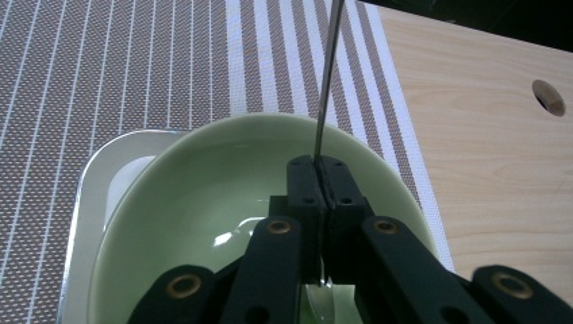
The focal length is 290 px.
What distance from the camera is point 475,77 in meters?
0.301

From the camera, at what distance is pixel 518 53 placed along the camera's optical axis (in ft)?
1.151

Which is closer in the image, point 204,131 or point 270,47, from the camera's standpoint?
point 204,131

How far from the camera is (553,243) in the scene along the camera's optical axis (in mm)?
245

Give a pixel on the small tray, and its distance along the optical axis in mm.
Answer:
(102, 176), 150 mm

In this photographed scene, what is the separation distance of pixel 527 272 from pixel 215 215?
0.241 m

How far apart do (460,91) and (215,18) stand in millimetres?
235

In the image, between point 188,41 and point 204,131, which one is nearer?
point 204,131

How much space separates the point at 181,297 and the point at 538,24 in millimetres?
1590

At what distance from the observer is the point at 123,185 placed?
152 millimetres

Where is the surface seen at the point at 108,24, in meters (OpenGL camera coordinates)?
(-0.115, 0.088, -0.187)

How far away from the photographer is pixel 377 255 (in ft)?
0.207

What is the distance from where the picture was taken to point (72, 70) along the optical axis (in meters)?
0.168

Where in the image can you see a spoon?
(329, 74)

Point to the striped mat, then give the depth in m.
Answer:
[102,61], 0.176 m

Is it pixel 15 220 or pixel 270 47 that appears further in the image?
pixel 270 47

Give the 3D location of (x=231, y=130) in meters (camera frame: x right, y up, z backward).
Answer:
(-0.022, 0.013, -0.116)

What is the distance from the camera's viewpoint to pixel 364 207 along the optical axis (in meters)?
0.080

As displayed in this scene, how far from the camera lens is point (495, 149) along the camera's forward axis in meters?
0.268

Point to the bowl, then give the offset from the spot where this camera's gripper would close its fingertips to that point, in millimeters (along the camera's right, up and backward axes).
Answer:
(203,203), offset (-49, -12, -23)

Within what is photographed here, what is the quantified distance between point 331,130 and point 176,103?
4.50 inches
